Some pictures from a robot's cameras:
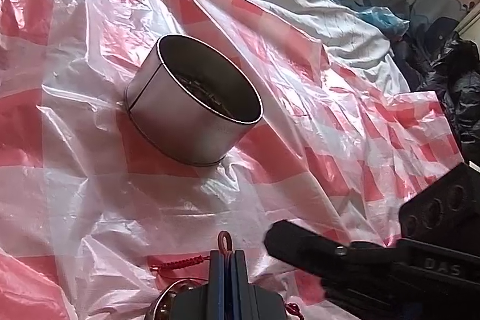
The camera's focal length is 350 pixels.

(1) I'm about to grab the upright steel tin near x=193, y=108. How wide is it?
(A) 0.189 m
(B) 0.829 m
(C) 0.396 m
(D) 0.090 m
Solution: (D)
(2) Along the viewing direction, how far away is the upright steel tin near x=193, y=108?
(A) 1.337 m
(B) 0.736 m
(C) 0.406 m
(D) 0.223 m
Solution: (D)
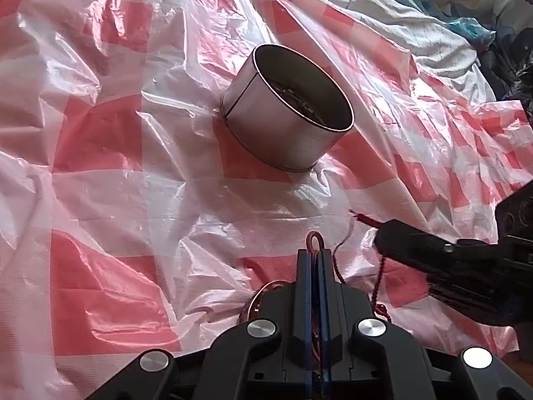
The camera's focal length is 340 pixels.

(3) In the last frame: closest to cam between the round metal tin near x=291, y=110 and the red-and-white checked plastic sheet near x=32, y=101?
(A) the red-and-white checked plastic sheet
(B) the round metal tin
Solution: (A)
